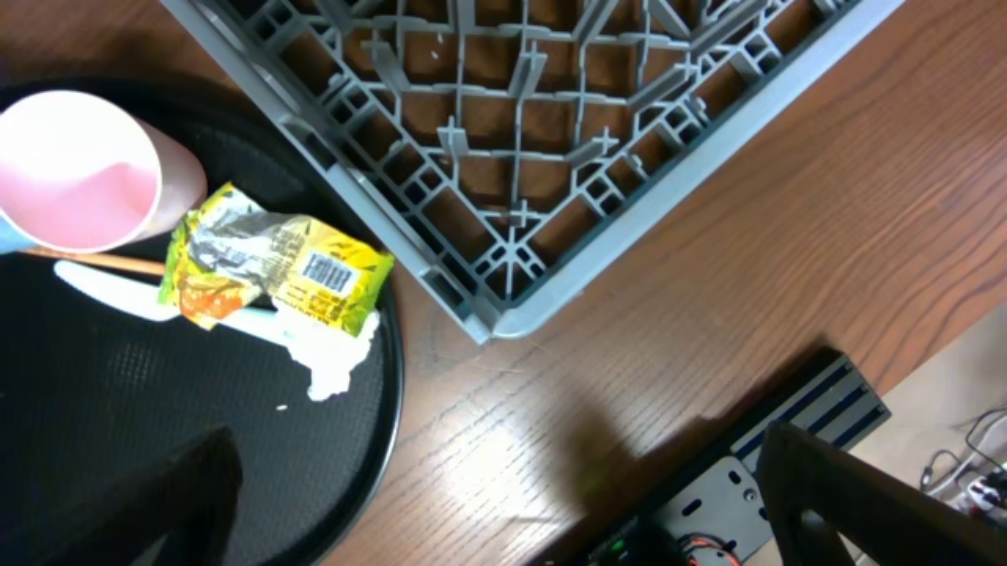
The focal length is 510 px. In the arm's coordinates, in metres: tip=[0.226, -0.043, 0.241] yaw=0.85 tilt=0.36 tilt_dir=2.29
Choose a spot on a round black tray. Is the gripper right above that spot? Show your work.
Round black tray: at (120, 384)
Going straight down, the gripper lands at: (486, 328)
Gap right in the image ≈ -0.244 m
Gap up in the image ≈ -0.054 m
Image right, in the arm's axes = (cos(yaw), sin(yaw)) = (cos(0.85), sin(0.85)) = (0.660, 0.751)
Image up, in the arm's axes = (-sin(yaw), cos(yaw)) = (-0.751, 0.660)
Move = gap right × image right + gap up × image up = -0.244 × (0.660, 0.751) + (-0.054) × (-0.751, 0.660) = (-0.120, -0.219) m
Target = tip + move = (0.226, -0.043) + (-0.120, -0.219) = (0.106, -0.262) m
Length of the move = √((-0.120)² + (-0.219)²) = 0.250 m
Lined up (within 0.02 m)? 0.250 ≥ 0.02, so no
